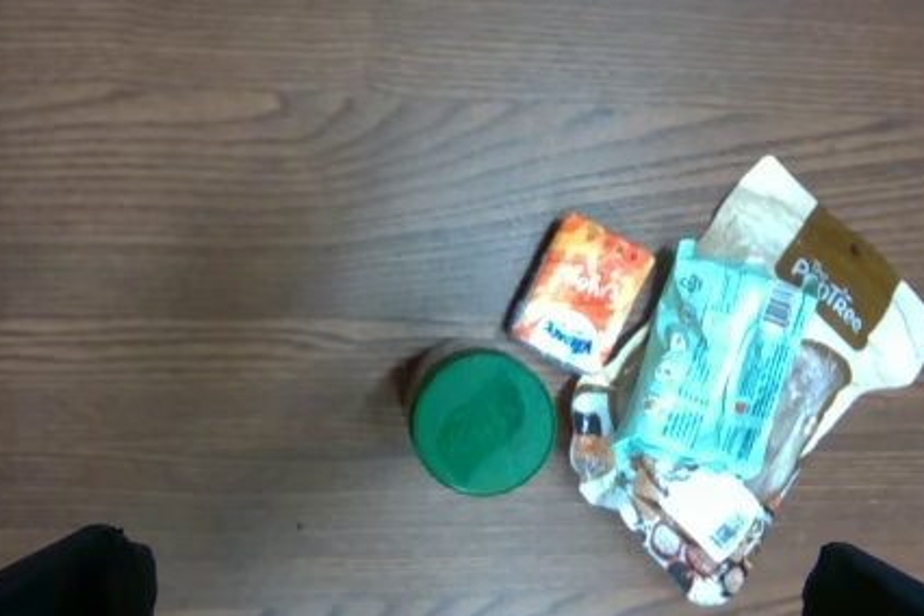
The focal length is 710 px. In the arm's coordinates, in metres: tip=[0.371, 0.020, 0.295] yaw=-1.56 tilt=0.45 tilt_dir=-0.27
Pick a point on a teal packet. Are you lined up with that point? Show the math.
Teal packet: at (734, 313)
Where the gripper would land: (398, 370)
Error right in the picture ≈ 0.175 m
Error up in the picture ≈ 0.035 m
Picture right, in the arm's axes = (cos(yaw), sin(yaw)) = (cos(-1.56), sin(-1.56)) = (0.011, -1.000)
Picture up, in the arm's axes = (-sin(yaw), cos(yaw)) = (1.000, 0.011)
Move = error right × picture right + error up × picture up = 0.175 × (0.011, -1.000) + 0.035 × (1.000, 0.011) = (0.037, -0.175) m
Goal = tip + move = (0.371, 0.020) + (0.037, -0.175) = (0.408, -0.155) m
Distance to move = √(0.037² + (-0.175)²) = 0.179 m
Lined up (within 0.02 m)? 0.179 ≥ 0.02, so no
